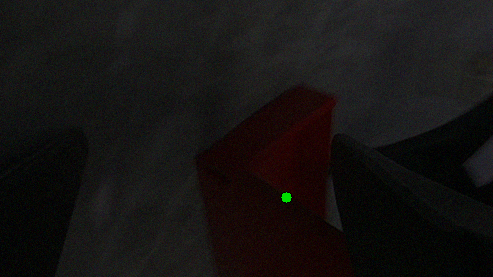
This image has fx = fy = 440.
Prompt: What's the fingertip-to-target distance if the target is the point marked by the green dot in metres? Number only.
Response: 0.049

